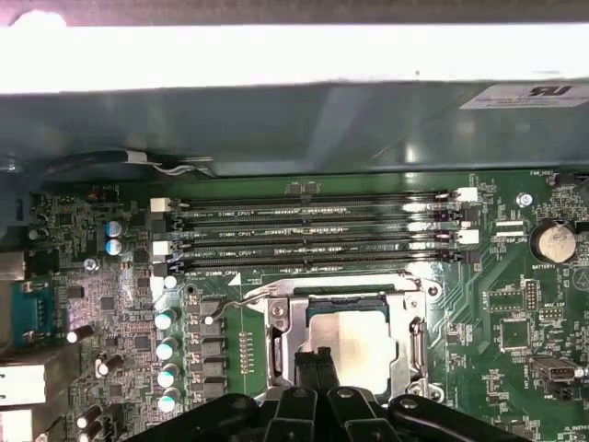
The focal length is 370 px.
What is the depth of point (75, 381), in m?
0.186
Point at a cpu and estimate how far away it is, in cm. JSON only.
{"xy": [358, 336], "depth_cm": 18.3}
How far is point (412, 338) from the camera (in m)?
0.187
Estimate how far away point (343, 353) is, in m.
0.183
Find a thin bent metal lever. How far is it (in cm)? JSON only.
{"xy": [235, 302], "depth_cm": 18.8}
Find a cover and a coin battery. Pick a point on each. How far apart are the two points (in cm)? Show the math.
Cover: pixel (277, 322), depth ≈ 18.6 cm
Coin battery: pixel (557, 241), depth ≈ 19.0 cm
Difference across the image ≈ 15.2 cm
Depth difference = 19.0 - 18.6 = 0.4 cm
Straight-line distance = √(difference across the image² + depth difference²) = √(15.2² + 0.4²) = 15.2 cm
